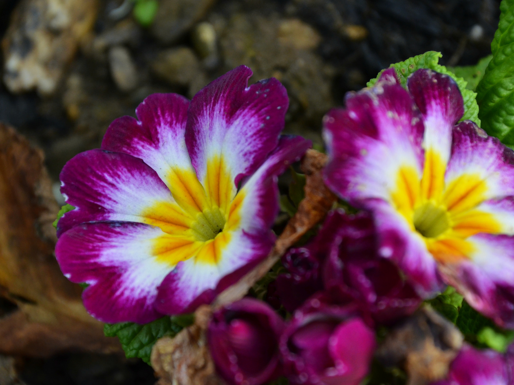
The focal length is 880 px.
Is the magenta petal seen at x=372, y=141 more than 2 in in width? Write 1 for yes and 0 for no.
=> 0
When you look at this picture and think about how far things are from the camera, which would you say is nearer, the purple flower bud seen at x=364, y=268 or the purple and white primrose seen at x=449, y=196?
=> purple flower bud
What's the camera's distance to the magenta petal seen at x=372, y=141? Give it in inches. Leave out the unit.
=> 4.6
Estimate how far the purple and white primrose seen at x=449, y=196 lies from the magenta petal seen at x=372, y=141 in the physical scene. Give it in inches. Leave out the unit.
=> 0.8
